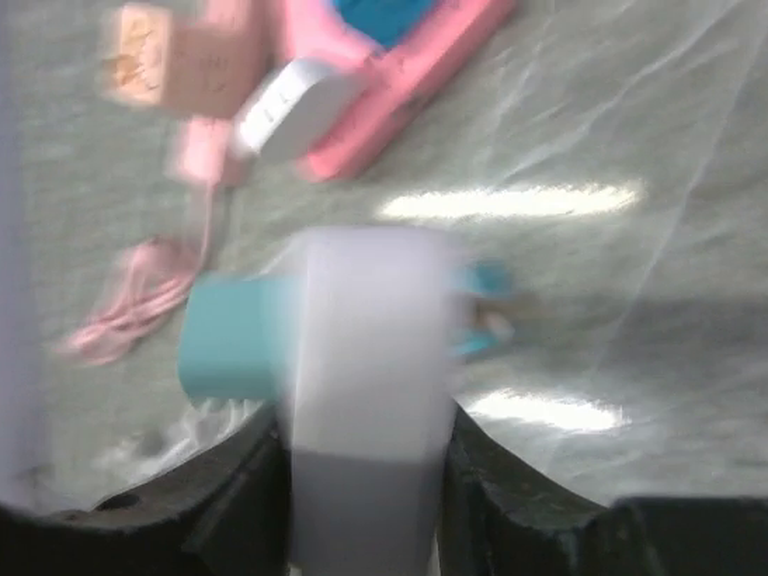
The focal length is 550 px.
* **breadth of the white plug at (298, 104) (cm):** 6.1
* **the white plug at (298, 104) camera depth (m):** 0.274
